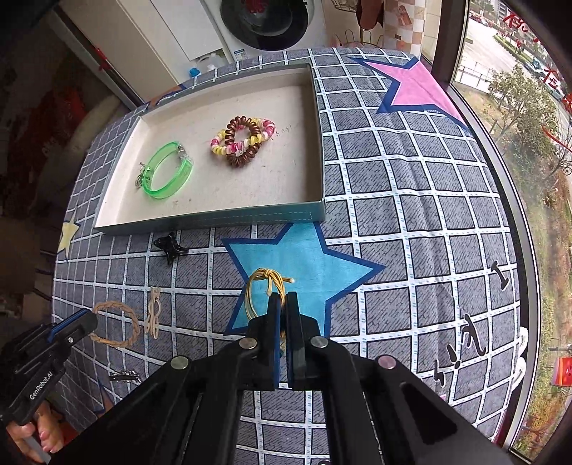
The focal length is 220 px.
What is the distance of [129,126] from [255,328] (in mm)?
486

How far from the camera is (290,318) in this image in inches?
3.80

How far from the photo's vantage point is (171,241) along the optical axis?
0.639 feet

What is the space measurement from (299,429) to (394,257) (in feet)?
0.542

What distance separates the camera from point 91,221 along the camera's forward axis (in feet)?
0.910

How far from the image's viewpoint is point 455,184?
162 mm

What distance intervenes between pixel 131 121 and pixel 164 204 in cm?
31.1

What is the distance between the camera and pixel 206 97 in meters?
0.261

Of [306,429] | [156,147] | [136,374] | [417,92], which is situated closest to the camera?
[306,429]

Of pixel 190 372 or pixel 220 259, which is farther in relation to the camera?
pixel 220 259

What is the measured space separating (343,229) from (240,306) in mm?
107

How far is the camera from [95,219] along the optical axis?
21.7cm

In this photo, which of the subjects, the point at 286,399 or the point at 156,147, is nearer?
the point at 286,399

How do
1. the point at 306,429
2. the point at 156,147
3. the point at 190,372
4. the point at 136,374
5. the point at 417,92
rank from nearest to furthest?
1. the point at 190,372
2. the point at 306,429
3. the point at 136,374
4. the point at 417,92
5. the point at 156,147

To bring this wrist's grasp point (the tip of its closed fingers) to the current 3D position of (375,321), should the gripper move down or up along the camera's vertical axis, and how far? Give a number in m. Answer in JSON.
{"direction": "down", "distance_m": 0.023}

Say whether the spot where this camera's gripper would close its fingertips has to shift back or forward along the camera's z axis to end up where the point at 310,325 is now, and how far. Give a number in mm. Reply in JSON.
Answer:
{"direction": "back", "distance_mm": 36}

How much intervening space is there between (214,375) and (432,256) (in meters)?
0.179

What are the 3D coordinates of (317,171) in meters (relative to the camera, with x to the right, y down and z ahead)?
(0.035, -0.067, 0.193)

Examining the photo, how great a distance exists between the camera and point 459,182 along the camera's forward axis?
16.1 centimetres

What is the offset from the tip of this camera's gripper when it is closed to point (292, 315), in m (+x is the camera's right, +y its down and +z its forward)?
(0.005, -0.004, -0.031)

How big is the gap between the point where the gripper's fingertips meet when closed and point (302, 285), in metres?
0.046

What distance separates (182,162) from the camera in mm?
217

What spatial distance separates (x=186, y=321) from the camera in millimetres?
186

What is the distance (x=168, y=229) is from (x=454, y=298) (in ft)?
0.920

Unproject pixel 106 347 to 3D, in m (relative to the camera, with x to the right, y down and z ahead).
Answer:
(-0.232, 0.138, 0.201)

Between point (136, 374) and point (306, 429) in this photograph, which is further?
point (136, 374)

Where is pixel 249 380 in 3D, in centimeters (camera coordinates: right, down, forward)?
(-1.0, 4.7, 6.5)
